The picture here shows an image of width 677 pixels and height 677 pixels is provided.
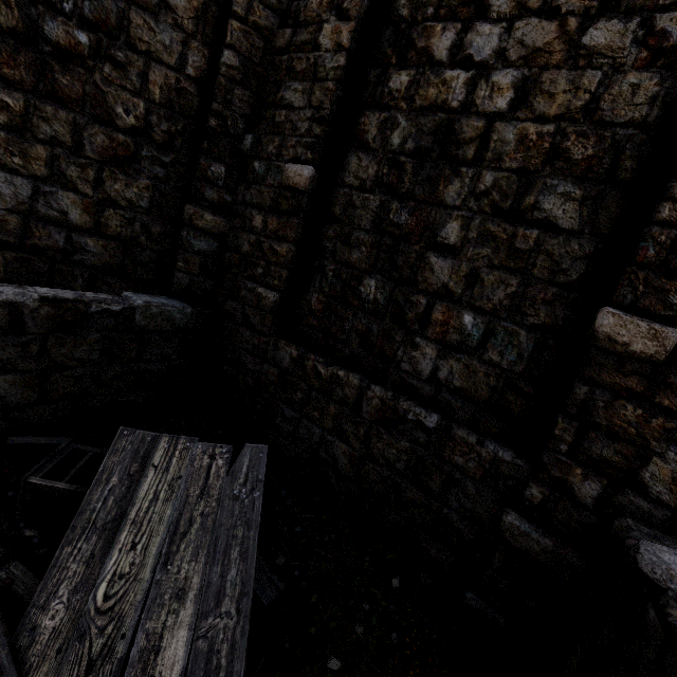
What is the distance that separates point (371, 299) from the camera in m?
4.22

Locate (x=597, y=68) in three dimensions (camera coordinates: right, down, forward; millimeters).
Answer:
(2338, -2444, 3061)

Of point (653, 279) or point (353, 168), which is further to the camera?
point (353, 168)

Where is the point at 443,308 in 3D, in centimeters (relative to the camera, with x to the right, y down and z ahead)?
(118, -34, 379)

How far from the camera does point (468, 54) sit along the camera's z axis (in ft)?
11.8

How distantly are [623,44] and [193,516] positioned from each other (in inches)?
218

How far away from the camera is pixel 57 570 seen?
7.99 ft

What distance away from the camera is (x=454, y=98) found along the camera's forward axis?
3.68 m

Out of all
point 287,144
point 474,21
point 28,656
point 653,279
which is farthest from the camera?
point 287,144

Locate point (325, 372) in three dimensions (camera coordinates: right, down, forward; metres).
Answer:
(-0.17, 0.44, 4.31)

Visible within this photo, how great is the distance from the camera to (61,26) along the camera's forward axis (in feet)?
13.0

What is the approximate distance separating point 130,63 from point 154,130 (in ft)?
2.42

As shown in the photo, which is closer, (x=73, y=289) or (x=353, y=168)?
(x=353, y=168)

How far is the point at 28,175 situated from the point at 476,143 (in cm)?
542

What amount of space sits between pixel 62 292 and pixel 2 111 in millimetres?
2427

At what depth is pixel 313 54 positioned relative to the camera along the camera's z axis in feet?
13.9

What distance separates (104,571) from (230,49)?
5789 mm

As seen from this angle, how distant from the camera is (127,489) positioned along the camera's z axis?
296 cm

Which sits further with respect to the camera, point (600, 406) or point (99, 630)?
point (600, 406)

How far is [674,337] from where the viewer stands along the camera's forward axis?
2539 millimetres

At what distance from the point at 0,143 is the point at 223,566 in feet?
17.8

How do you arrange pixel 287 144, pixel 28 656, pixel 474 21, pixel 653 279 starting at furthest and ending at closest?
pixel 287 144
pixel 474 21
pixel 653 279
pixel 28 656

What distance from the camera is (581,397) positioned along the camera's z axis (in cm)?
288
